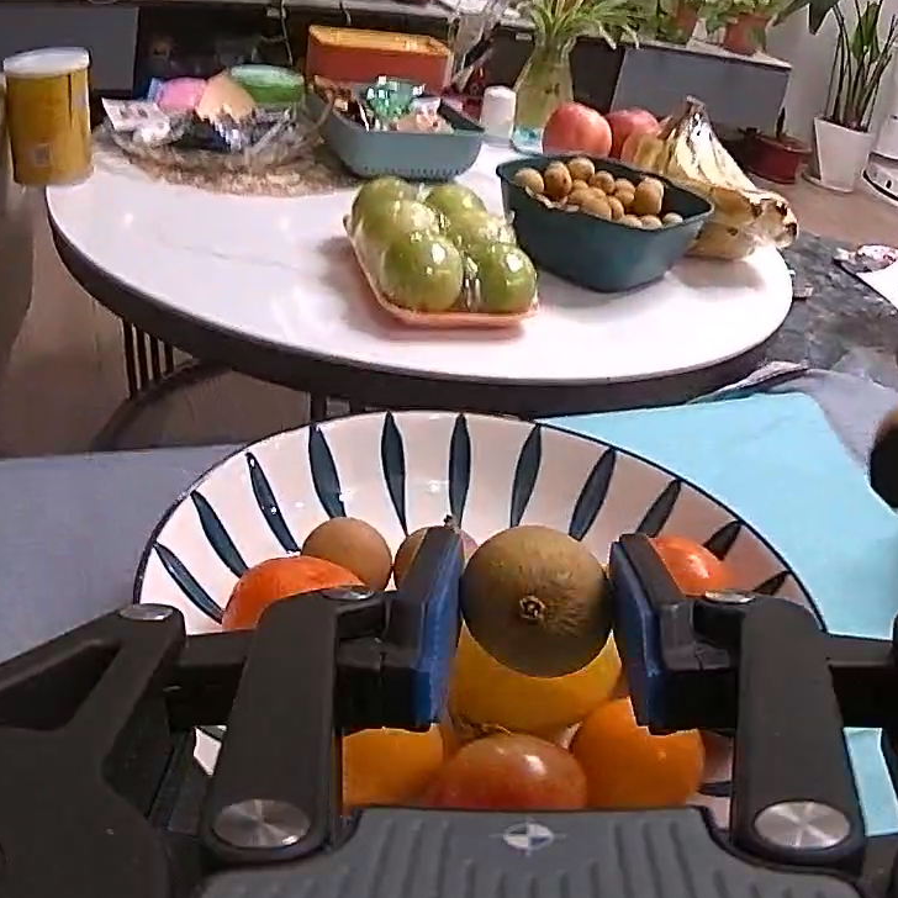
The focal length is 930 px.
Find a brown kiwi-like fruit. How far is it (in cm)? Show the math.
Pixel: (531, 590)
Edge pixels: (536, 527), (536, 675)
Size in pixels = 675 − 527 = 148 px
Physical size ≈ 2.3 cm
Distance from the camera = focal length × physical size / size in pixels = 930 × 2.3 / 148 = 14.5 cm
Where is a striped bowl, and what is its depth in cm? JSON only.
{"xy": [401, 473], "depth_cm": 29.6}
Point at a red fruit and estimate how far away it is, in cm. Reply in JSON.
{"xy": [579, 127], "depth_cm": 108.9}
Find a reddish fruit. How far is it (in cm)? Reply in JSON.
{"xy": [497, 774], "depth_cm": 17.9}
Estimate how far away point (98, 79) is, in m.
2.031
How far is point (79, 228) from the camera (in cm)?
73.8
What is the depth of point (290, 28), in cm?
220.7
